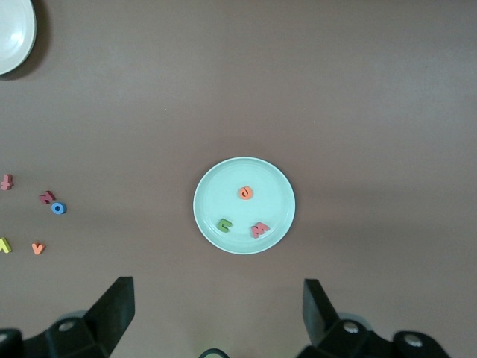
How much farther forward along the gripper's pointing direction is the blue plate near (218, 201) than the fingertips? Moving straight along its axis, the tool tip reaches the level of the blue plate after 41.7 centimetres.
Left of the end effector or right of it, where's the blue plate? To grasp the blue plate, the jaws have to slide left.
